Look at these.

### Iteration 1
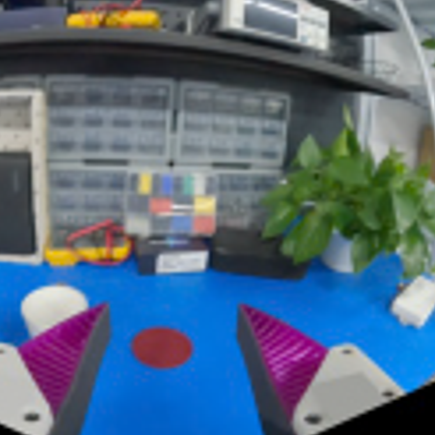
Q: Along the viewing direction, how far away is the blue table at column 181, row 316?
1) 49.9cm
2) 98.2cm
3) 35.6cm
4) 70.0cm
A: 1)
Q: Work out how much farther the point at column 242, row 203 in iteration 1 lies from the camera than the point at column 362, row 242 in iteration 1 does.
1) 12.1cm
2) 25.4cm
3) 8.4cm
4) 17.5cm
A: 2)

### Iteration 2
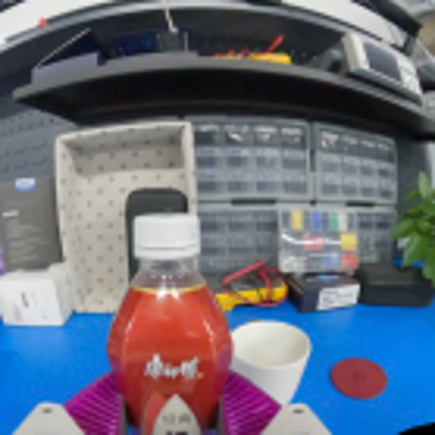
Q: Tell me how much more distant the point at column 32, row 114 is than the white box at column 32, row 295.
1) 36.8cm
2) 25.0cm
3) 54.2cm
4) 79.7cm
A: 2)
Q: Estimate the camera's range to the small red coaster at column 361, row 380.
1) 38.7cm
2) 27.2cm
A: 2)
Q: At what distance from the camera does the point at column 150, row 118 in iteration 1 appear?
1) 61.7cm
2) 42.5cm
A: 1)

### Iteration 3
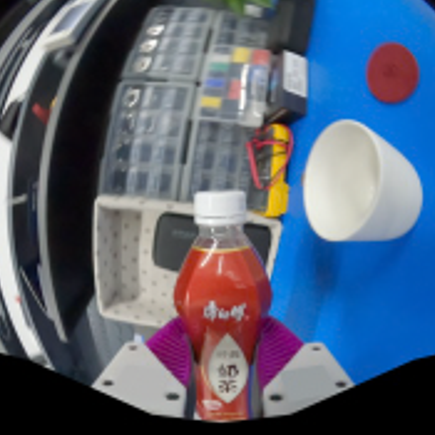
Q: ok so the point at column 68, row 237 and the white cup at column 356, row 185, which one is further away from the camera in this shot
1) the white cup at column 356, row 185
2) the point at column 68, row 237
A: 2)
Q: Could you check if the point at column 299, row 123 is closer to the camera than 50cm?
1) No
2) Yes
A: 2)
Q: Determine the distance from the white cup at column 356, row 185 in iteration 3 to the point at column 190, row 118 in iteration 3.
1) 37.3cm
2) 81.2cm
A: 1)
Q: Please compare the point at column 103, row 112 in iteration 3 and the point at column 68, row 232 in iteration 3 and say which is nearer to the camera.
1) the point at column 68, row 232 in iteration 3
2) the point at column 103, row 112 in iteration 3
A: 1)
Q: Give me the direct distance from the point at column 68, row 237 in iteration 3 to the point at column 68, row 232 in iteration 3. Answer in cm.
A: 1.1cm
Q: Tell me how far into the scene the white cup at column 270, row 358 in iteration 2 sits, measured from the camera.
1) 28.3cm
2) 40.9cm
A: 1)
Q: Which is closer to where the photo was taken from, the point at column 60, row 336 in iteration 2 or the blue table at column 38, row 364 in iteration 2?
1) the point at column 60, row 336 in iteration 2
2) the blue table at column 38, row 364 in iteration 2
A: 2)
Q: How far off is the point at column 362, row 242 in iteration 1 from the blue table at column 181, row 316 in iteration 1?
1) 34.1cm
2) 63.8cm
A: 1)
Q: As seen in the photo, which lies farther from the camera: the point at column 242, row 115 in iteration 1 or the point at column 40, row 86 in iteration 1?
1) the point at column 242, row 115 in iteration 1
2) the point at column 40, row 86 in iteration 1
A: 1)
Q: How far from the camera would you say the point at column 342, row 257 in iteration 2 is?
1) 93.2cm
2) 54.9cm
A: 2)
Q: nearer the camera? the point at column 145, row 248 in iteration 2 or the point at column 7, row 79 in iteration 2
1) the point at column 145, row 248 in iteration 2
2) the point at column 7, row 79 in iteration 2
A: 1)
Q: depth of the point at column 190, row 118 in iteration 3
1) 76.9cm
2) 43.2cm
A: 2)
